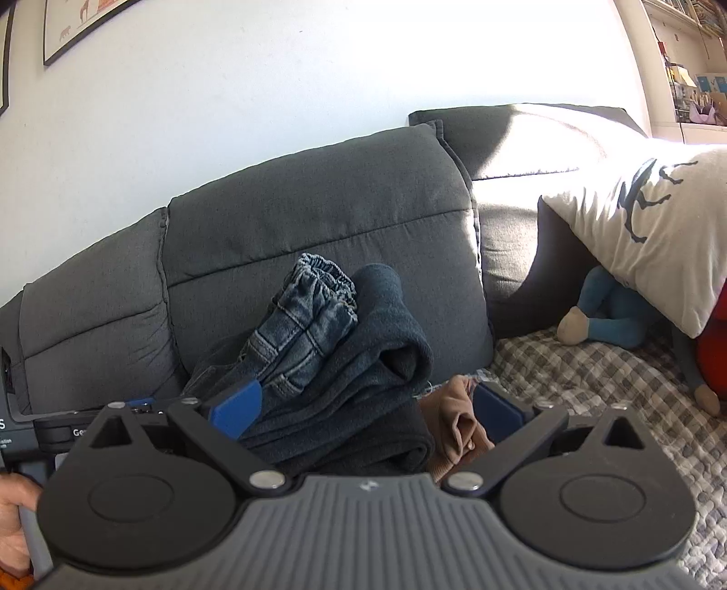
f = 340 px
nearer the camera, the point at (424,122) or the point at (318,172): The point at (318,172)
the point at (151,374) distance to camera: 53.3 cm
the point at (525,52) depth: 63.8 cm
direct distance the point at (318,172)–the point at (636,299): 56.1 cm
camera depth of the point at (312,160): 55.2 cm
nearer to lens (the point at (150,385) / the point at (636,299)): The point at (636,299)
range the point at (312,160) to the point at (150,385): 51.2 cm
